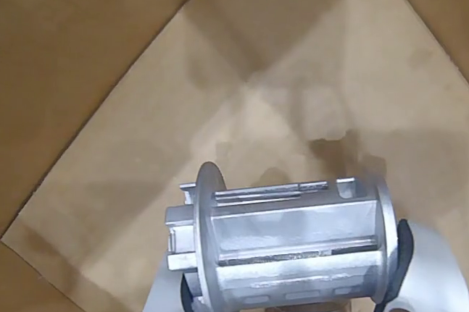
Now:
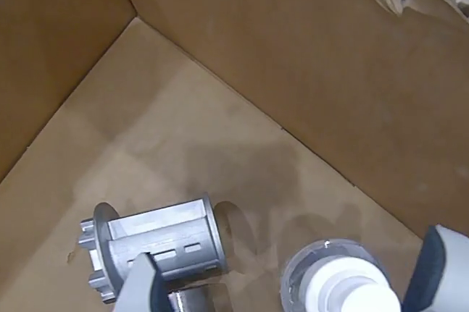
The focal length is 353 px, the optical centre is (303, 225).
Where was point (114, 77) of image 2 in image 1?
out of view
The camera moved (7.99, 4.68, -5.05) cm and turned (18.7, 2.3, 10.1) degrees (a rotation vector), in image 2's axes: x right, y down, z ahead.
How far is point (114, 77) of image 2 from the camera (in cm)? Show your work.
Same point in image 1: out of view, so can't triangulate
Depth by eye ≈ 21.6 cm
